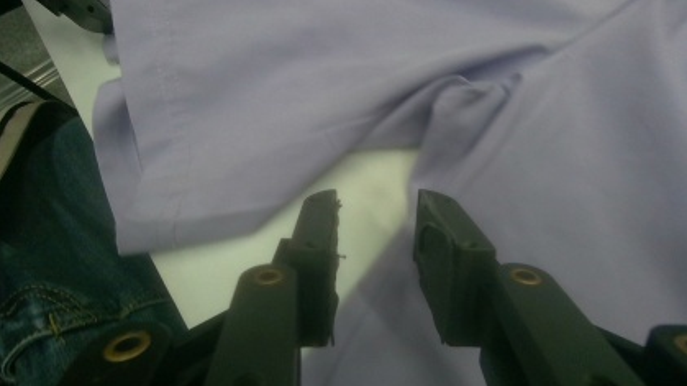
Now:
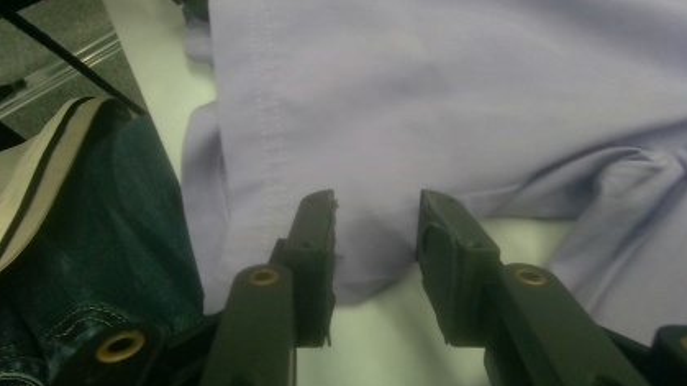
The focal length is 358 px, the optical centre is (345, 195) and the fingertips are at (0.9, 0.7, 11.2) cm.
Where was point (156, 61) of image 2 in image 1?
[81, 65]
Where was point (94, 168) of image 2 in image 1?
[34, 165]
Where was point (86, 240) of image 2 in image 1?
[28, 232]
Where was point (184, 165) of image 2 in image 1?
[95, 130]
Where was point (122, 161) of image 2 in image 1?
[61, 157]
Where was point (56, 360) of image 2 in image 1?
[1, 336]
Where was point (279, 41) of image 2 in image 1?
[176, 20]
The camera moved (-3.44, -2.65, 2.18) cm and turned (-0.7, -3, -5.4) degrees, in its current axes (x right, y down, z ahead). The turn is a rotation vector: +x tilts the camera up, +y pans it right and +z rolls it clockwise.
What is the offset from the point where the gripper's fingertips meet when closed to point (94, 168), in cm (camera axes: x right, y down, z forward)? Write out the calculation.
In image 1: (34, 165)
Lens distortion: small
Without the rotation = (34, 165) rotated by (0.7, 3, 5.4) degrees = (69, 135)
Parallax in y = 135 − 168 = -33 px
Pixels from centre = 135 − 195 = -60 px
Depth = (focal length × move down − pixels from centre × move ahead) ÷ parallax = (358 × (-2.65) − (-60) × 2.18) ÷ (-33) = (-948.7 − (-130.8)) ÷ (-33) = -817.9 ÷ (-33) = 24.8 cm
Right of the camera ≈ -17.6 cm
Down from the camera ≈ -1.9 cm
From the fingertips = (right, down, depth) − fingertips = (-17.6, -1.9, 24.8) − (0.9, 0.7, 11.2) = (-18.5, -2.6, 13.6) cm
Would the fingertips close on that exact spot? no
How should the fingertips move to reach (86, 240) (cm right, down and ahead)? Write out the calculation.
In image 1: (28, 232)
Lens distortion: small
Without the rotation = (28, 232) rotated by (0.7, 3, 5.4) degrees = (58, 198)
Parallax in y = 198 − 240 = -42 px
Pixels from centre = 198 − 195 = 3 px
Depth = (focal length × move down − pixels from centre × move ahead) ÷ parallax = (358 × (-2.65) − 3 × 2.18) ÷ (-42) = (-948.7 − 6.54) ÷ (-42) = -955.24 ÷ (-42) = 22.7 cm
Right of the camera ≈ -16.6 cm
Down from the camera ≈ 2.9 cm
From the fingertips = (right, down, depth) − fingertips = (-16.6, 2.9, 22.7) − (0.9, 0.7, 11.2) = (-17.5, 2.2, 11.5) cm
Would the fingertips close on that exact spot? no
